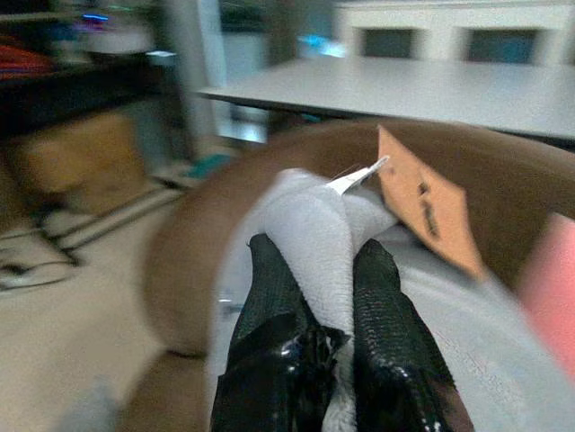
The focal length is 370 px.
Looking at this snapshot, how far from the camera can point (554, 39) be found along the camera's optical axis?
3.307ft

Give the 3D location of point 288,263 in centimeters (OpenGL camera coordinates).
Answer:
(0.0, -0.9, -6.6)

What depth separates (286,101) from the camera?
2.727 feet

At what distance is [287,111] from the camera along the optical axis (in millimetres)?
832

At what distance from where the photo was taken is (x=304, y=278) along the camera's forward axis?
0.204 ft

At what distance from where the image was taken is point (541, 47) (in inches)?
40.42

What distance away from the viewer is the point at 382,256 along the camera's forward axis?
0.236 feet

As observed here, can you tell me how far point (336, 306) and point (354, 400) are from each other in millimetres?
15

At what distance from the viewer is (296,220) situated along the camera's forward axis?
7.3 centimetres

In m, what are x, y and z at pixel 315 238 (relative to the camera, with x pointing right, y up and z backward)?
(0.005, -0.005, -0.066)

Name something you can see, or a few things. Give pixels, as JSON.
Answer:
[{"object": "orange tag", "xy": [427, 211]}]

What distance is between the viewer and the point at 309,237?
0.221ft
